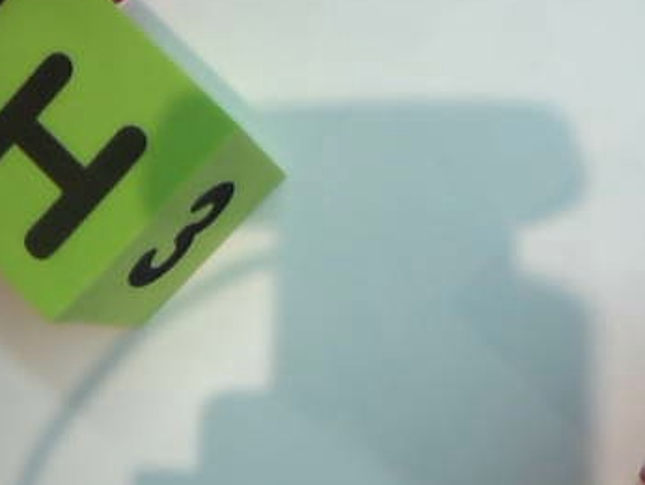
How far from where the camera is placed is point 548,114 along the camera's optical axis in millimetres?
200

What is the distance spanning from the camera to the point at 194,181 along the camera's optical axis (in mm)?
159

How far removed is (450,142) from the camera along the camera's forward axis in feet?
0.662

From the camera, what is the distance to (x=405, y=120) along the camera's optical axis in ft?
0.668

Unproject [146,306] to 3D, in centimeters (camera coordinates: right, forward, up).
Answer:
(-4.1, 19.5, -1.5)

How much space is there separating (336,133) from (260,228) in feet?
0.096

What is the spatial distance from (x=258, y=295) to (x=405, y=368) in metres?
0.039

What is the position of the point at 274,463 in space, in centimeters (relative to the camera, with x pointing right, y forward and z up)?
(-1.1, 19.9, -5.3)

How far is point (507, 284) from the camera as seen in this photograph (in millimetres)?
197

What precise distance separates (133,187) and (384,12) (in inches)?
3.30

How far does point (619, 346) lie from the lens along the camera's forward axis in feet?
0.632

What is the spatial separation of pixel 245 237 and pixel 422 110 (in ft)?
0.170

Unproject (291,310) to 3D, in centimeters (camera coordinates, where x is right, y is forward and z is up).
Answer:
(-0.7, 20.2, -1.6)

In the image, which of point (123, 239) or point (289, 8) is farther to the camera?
point (289, 8)

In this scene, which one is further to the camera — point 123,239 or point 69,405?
point 69,405

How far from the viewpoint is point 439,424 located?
0.641ft

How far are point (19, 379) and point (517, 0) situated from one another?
0.151 meters

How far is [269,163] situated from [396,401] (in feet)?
0.206

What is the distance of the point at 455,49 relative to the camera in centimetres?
20.4

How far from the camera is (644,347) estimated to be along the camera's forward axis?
0.629ft

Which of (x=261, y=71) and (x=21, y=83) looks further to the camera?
(x=261, y=71)
